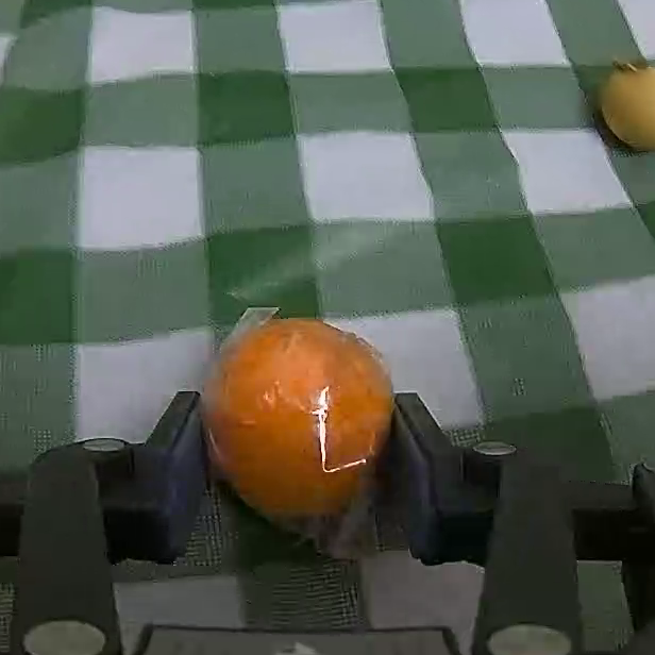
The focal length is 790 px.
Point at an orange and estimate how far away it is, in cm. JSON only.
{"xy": [297, 396], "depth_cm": 13.4}
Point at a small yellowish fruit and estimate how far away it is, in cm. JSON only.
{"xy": [644, 103], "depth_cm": 22.1}
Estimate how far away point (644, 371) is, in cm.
18.1
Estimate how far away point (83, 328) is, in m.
0.19
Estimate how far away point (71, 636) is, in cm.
6.1
